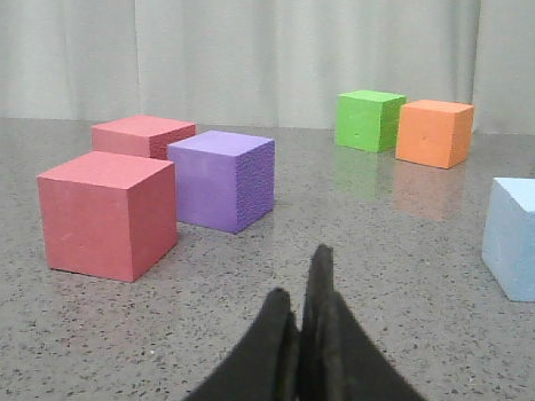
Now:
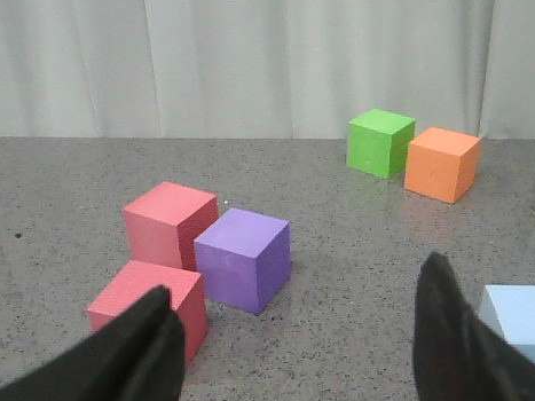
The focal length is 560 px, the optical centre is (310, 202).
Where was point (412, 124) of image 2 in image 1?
[403, 98]
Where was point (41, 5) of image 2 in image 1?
out of view
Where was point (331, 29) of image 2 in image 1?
[321, 11]
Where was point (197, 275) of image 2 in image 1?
[166, 163]
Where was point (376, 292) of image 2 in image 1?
[369, 222]
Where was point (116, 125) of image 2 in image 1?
[93, 107]
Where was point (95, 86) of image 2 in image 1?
[75, 63]
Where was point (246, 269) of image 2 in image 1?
[225, 173]
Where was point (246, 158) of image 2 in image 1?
hidden
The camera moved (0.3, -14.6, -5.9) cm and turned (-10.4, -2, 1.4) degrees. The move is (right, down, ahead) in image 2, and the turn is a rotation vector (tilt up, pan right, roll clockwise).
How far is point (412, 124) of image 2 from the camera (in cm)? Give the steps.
In image 1: (403, 98)
Lens distortion: small
Corrected for the turn = (403, 98) rotated by (10.4, 2, -1.4) degrees = (425, -16)
Disparity in y = -16 - 124 = -140 px
Pixels from centre = -16 - 202 = -218 px
Depth = (focal length * move down - pixels from centre * move ahead) / disparity = (560 * (-14.6) - (-218) * (-5.9)) / (-140) = (-8176 - 1286.2) / (-140) = -9462.2 / (-140) = 67.6 cm
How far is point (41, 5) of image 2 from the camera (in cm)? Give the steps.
In image 1: out of view, so can't triangulate
Depth ~ 70.8 cm
